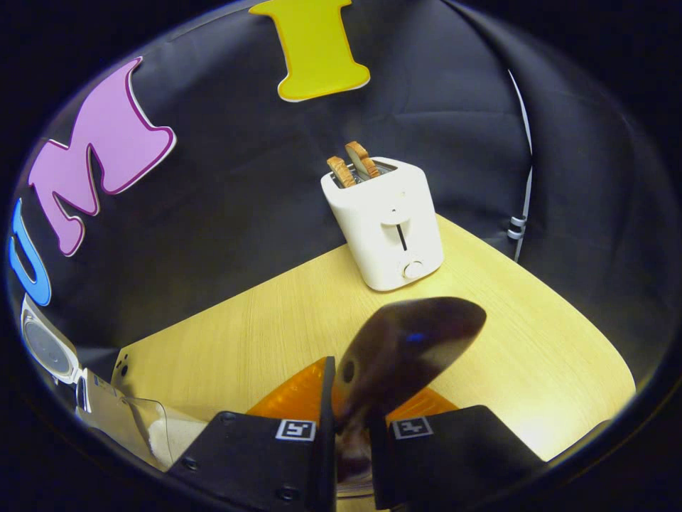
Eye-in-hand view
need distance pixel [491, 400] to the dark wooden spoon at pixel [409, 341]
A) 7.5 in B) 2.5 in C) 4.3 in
A
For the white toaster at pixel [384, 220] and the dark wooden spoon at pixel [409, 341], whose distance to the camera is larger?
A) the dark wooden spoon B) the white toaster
B
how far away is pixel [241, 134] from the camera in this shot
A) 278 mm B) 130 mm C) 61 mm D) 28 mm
A
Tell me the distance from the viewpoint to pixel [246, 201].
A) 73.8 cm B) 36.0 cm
B
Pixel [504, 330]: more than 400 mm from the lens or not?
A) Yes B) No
B
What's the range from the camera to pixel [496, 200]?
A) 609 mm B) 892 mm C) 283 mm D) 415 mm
D
